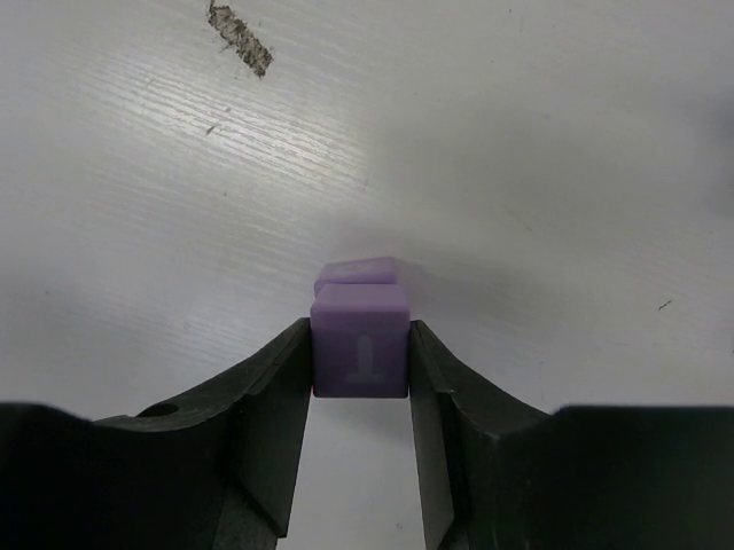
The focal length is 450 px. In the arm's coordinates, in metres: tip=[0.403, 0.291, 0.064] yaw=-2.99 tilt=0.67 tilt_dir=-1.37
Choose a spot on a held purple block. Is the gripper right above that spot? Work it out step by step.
Held purple block: at (359, 358)
Going straight down, the gripper lands at: (359, 329)
Error right in the image ≈ 0.001 m
Error up in the image ≈ -0.004 m
Image right, in the arm's axes = (cos(yaw), sin(yaw)) = (cos(-2.99), sin(-2.99)) = (-0.989, -0.151)
Image up, in the arm's axes = (-sin(yaw), cos(yaw)) = (0.151, -0.989)
Move = error right * image right + error up * image up = 0.001 * (-0.989, -0.151) + (-0.004) * (0.151, -0.989) = (-0.002, 0.004) m
Target = tip + move = (0.403, 0.291) + (-0.002, 0.004) = (0.401, 0.295) m
Distance to move = sqrt((-0.002)^2 + 0.004^2) = 0.004 m
Lined up (within 0.02 m)? 0.004 < 0.02, so yes
